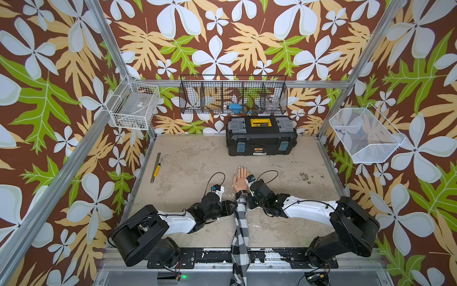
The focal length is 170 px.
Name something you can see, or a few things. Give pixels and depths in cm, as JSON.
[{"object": "black wire basket", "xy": [223, 94], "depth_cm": 99.3}, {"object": "black base rail", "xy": [297, 257], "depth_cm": 76.2}, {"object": "white wire basket", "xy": [130, 105], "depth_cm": 86.9}, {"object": "blue object in basket", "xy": [234, 107], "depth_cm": 96.1}, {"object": "black toolbox yellow handle", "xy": [245, 135], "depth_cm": 98.5}, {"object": "white mesh basket", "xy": [368, 136], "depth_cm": 83.5}]
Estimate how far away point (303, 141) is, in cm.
124.1
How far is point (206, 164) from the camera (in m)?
1.08
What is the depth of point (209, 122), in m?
1.20
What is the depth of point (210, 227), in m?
0.85
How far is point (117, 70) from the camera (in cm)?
87.8
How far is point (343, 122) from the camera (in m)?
1.03
